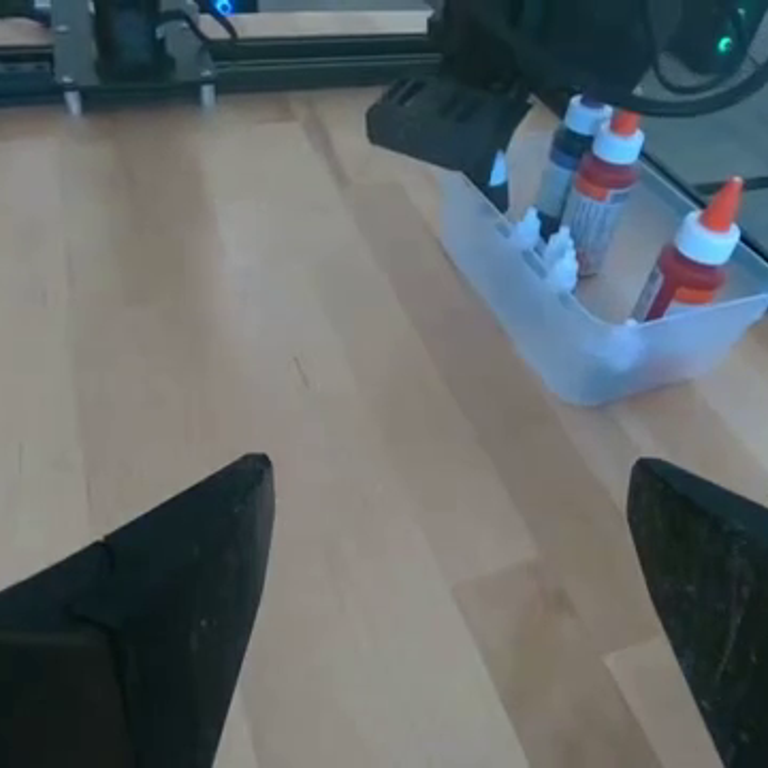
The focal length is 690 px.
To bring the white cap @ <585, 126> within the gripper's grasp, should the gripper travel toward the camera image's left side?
No
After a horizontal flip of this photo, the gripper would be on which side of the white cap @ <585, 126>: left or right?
Right
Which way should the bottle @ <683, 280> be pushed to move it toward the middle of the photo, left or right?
Left
